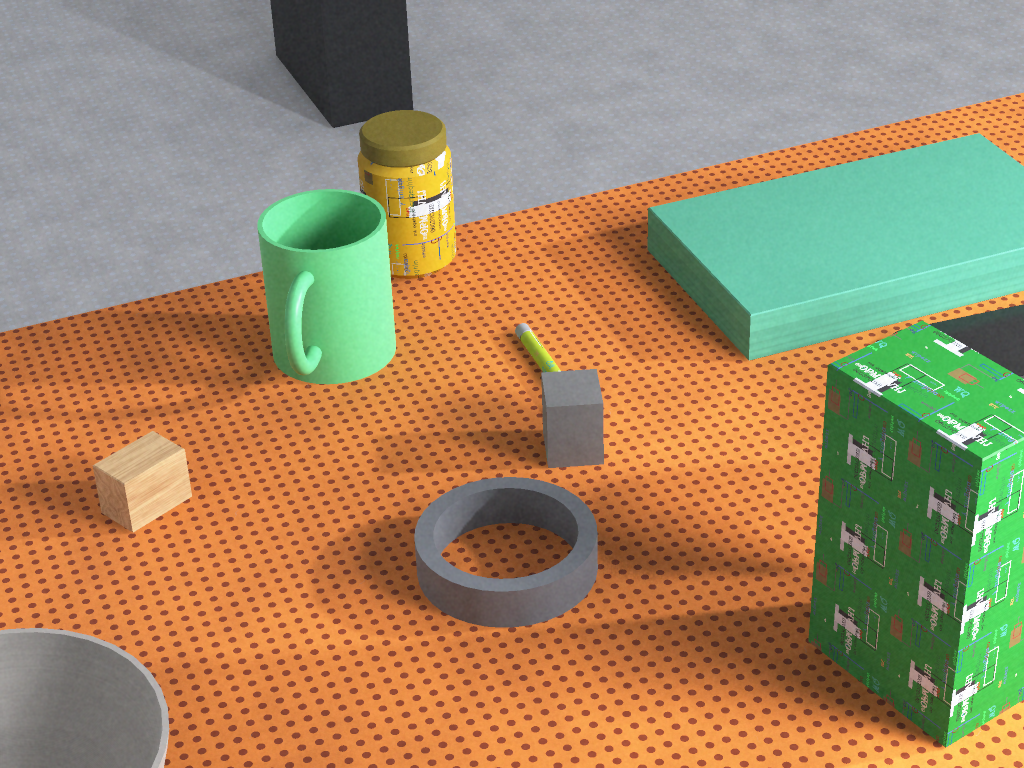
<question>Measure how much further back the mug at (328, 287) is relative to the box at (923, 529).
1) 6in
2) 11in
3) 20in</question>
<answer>2) 11in</answer>
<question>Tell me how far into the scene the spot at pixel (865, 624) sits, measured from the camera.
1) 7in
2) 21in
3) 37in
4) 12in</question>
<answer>3) 37in</answer>
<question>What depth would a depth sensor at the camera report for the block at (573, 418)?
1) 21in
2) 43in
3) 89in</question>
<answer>2) 43in</answer>
